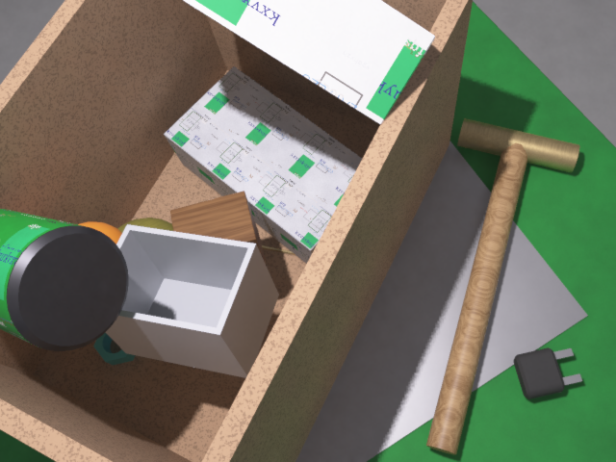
Between the box located at (x=266, y=159) and the spot at (x=140, y=327), the one more in the foreground is the spot at (x=140, y=327).
Between the can located at (x=34, y=276) and the bin located at (x=196, y=296), the one more in the foreground is the can.
Between the spot at (x=183, y=211) and the spot at (x=269, y=230), the one more in the foreground is the spot at (x=183, y=211).
Between the hammer located at (x=488, y=263) and the spot at (x=50, y=274), the one more in the foreground is the spot at (x=50, y=274).
Between the spot at (x=390, y=0) and the spot at (x=137, y=215), the one more in the foreground is the spot at (x=390, y=0).
